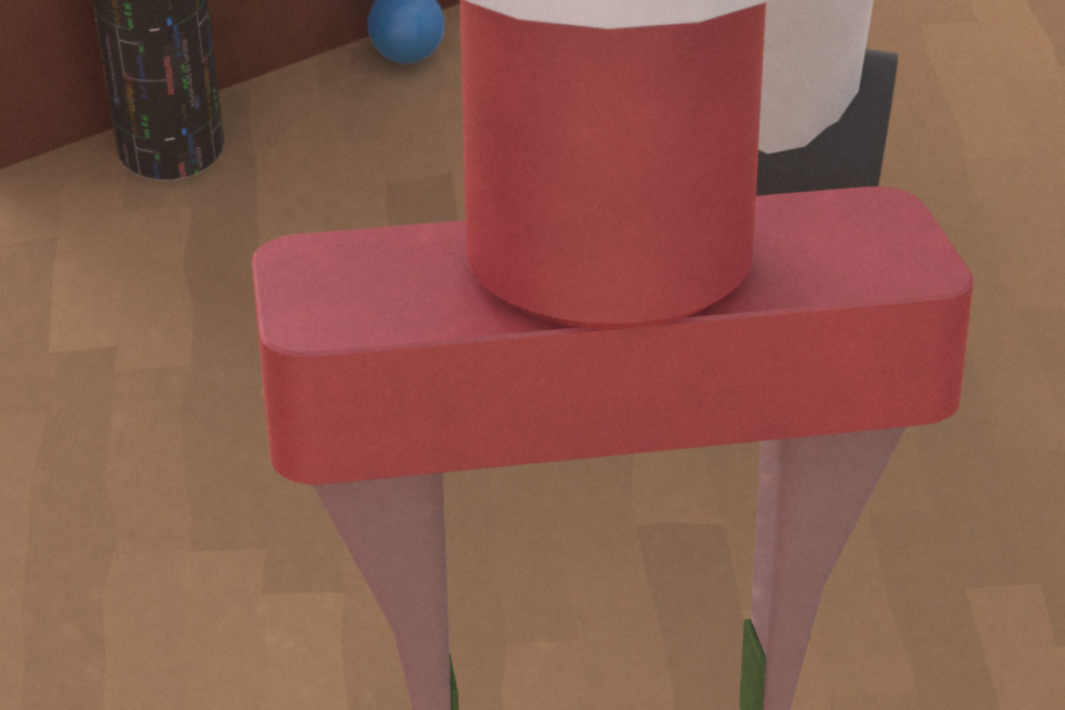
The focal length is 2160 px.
Input: In this picture, how far from the camera is the ball seen at (406,28)?
Output: 110.1cm from the camera.
Input: Find the depth of pixel (69,53).
Output: That's 104.6cm.
Input: Which is farther out, pixel (899,108) or pixel (978,543)?
Output: Pixel (899,108) is deeper.
Input: Give me the direct distance from the ball seen at (406,28) to pixel (899,108).
Output: I'd say 25.6cm.
Input: Using depth, how far is pixel (69,53) from pixel (978,543)?
Output: The distance is about 48.9cm.
Input: What's the z-distance of pixel (217,145) from the camera?
Output: Close to 106.6cm.
Input: Determine the distance from pixel (487,374) to pixel (422,419).
Output: 1.5cm or so.
